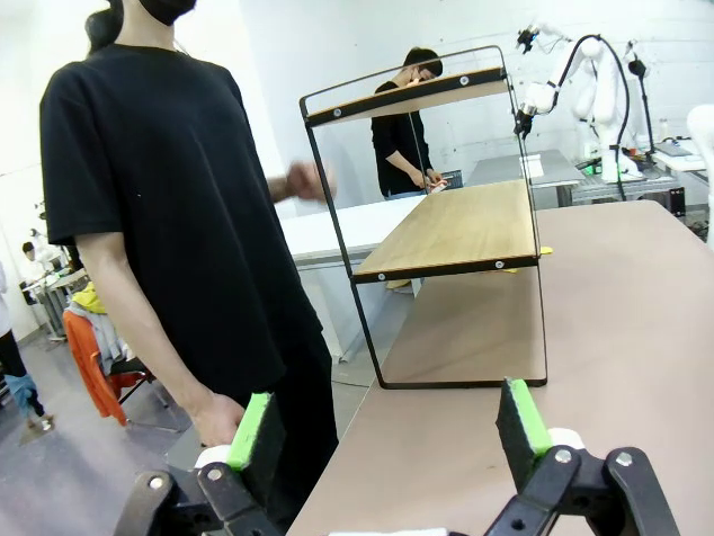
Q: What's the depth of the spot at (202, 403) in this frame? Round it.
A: Roughly 56 cm.
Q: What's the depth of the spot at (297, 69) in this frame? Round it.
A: Roughly 223 cm.
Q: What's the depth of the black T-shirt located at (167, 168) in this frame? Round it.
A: Roughly 53 cm.
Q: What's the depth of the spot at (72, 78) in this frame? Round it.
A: Roughly 44 cm.
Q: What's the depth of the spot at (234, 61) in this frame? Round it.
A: Roughly 184 cm.
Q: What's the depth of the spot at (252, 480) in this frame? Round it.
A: Roughly 10 cm.
